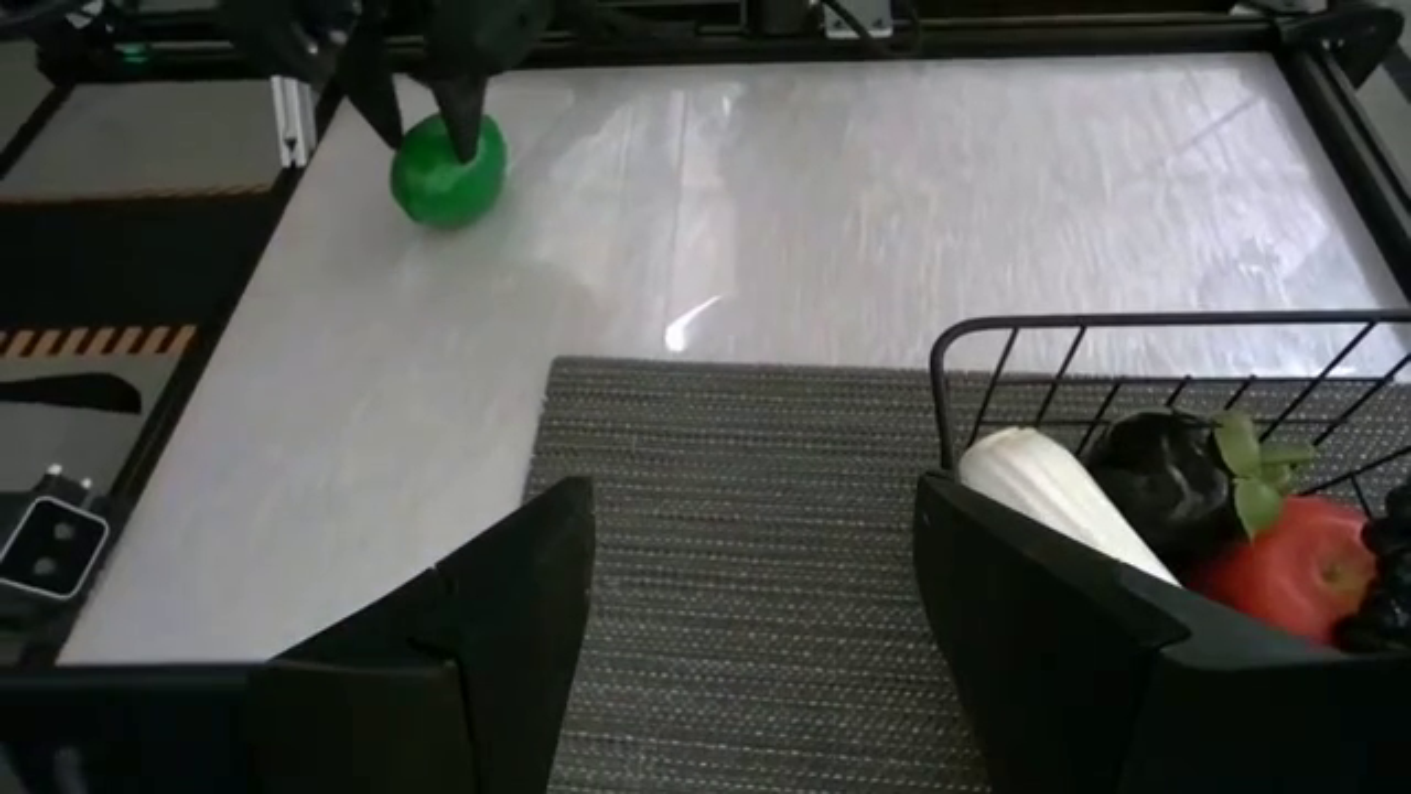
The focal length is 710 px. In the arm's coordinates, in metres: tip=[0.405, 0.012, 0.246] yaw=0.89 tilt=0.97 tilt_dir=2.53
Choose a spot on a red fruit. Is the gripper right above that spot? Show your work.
Red fruit: pixel (1290, 576)
Spot straight below the gripper: (774, 752)
Offset right in the image ≈ 0.204 m
Offset up in the image ≈ 0.050 m
Image right, in the arm's axes = (cos(yaw), sin(yaw)) = (cos(0.89), sin(0.89)) = (0.629, 0.777)
Image up, in the arm's axes = (-sin(yaw), cos(yaw)) = (-0.777, 0.629)
Move = offset right × image right + offset up × image up = 0.204 × (0.629, 0.777) + 0.050 × (-0.777, 0.629) = (0.089, 0.190) m
New position = tip + move = (0.405, 0.012) + (0.089, 0.190) = (0.494, 0.202) m
Length of the move = √(0.089² + 0.190²) = 0.210 m
Lined up (within 0.02 m)? 0.210 ≥ 0.02, so no
